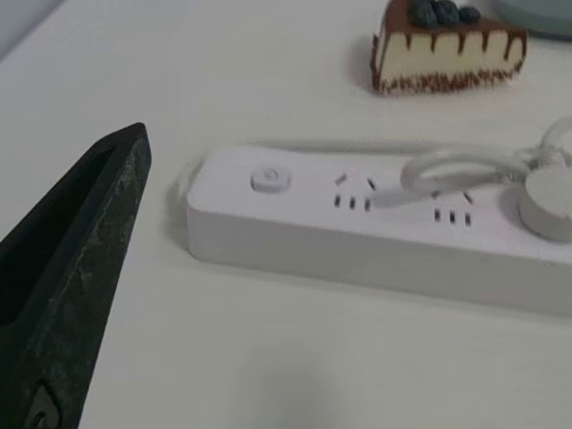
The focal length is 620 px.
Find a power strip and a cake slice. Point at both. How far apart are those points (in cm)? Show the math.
Power strip: pixel (296, 212), depth ≈ 25.4 cm
Cake slice: pixel (439, 54), depth ≈ 37.8 cm
Gap in the image plane ≈ 11.9 cm
Depth gap = 37.8 - 25.4 = 12.4 cm
Straight-line distance = √(gap in the image plane² + depth gap²) = √(11.9² + 12.4²) = 17.2 cm
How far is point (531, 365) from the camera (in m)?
0.236
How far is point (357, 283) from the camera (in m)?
0.264
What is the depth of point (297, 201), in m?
0.260
